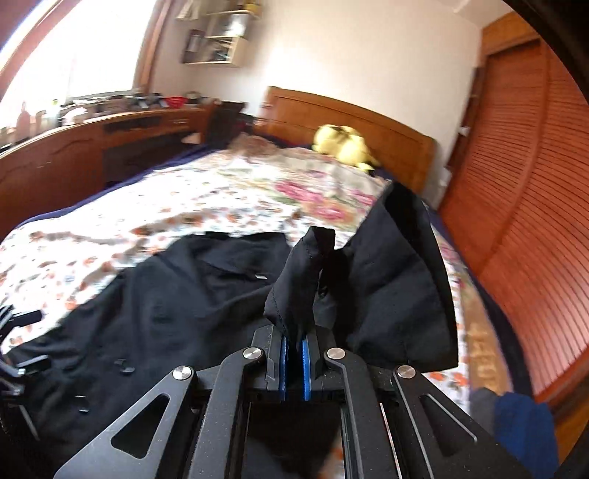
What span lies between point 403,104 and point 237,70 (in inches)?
61.52

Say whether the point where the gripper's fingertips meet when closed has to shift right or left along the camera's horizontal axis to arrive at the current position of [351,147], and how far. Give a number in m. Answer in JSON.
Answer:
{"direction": "right", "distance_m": 0.433}

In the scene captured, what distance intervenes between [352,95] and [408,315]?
6.832 ft

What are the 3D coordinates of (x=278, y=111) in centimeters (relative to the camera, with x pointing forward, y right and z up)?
(176.7, -13.6, 128.3)

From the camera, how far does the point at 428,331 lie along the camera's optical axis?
0.121 m

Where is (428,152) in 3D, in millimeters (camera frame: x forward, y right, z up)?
(1635, 1177, 910)

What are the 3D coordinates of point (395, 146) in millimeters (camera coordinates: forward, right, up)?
(1698, 875, 948)

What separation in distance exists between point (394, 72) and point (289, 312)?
87.00 inches

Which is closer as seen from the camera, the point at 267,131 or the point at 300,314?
the point at 300,314

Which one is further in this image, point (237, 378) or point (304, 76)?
point (304, 76)

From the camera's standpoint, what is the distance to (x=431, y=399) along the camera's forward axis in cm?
5.5

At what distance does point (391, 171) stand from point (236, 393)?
6.960 ft

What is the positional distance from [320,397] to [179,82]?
2464mm

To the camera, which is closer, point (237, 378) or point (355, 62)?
point (237, 378)

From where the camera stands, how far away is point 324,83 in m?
1.595

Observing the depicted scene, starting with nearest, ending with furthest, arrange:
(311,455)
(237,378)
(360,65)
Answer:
(237,378)
(311,455)
(360,65)

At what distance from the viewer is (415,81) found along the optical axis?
1350mm

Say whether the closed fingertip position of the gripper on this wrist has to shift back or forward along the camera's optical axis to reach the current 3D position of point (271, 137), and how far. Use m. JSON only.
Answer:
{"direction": "forward", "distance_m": 1.717}

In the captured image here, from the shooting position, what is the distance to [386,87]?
4.814 feet

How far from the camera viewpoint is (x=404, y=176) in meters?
1.807

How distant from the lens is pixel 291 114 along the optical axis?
1.759 meters

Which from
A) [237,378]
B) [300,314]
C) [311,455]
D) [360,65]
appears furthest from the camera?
[360,65]

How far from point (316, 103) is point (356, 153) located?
611mm

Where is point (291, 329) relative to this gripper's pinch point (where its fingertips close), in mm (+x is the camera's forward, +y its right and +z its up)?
(-32, -2, 5)

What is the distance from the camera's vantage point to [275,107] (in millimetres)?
1754

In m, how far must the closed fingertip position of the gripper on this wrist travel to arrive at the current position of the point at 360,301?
0.045

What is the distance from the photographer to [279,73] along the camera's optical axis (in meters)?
1.617
